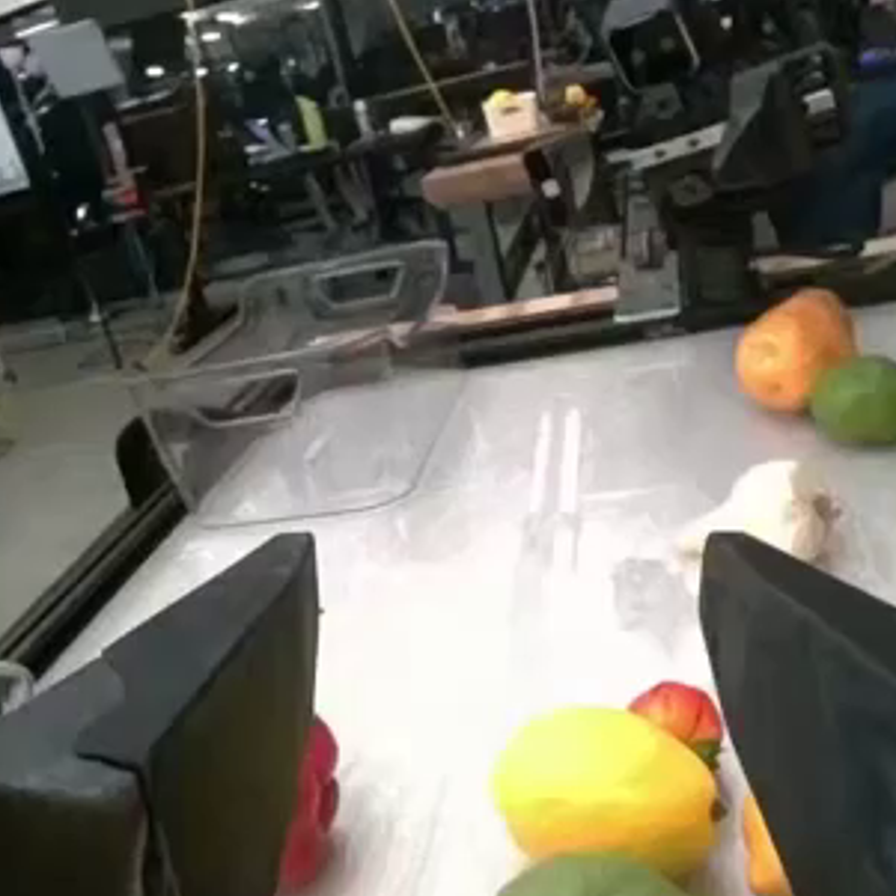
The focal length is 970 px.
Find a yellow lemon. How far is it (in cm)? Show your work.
Location: (605, 787)
Edges: (495, 773), (713, 802)
Size in pixels = sqrt((713 - 495)^2 + (802 - 773)^2) = 220 px
Actual size ≈ 6.3 cm
Depth = focal length * actual size / size in pixels = 970 * 6.3 / 220 = 27.8 cm
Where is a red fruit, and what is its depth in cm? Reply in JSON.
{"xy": [692, 704], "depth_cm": 32.3}
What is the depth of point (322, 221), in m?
4.83
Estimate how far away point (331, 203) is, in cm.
476.5
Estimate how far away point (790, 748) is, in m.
0.09
